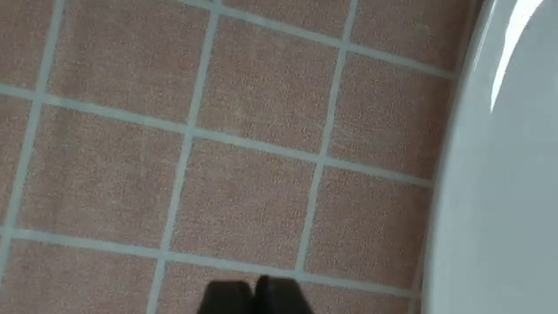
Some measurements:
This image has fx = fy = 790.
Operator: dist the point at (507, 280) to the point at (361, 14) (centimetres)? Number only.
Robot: 11.0
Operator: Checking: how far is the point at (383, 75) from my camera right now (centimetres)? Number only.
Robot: 27.7
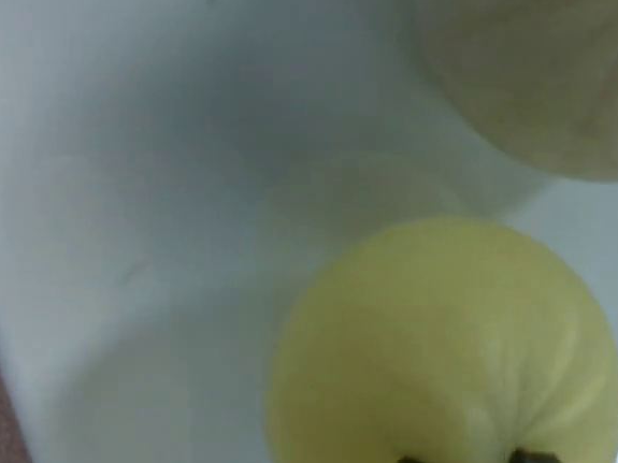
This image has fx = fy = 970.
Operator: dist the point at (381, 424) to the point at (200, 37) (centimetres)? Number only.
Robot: 6.3
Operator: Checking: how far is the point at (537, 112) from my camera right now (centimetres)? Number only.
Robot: 12.5
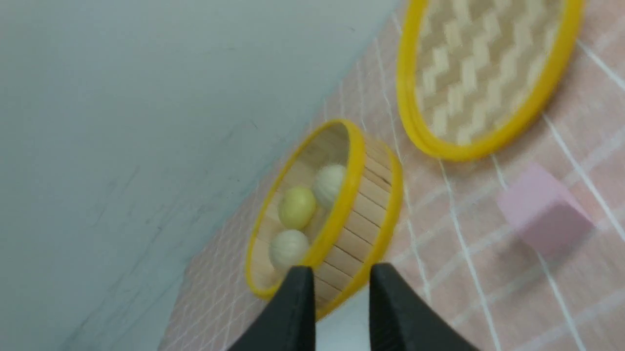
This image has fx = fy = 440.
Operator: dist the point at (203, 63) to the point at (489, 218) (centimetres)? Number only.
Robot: 61.7
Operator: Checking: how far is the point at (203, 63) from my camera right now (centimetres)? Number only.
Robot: 79.6
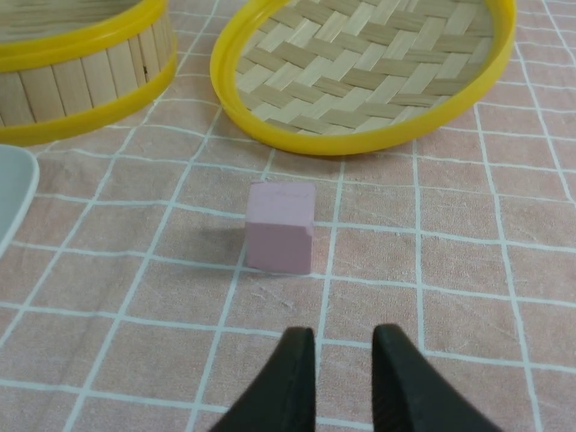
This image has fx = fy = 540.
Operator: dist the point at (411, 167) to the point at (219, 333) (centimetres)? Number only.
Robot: 17.5
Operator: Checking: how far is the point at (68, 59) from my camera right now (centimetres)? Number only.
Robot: 35.7
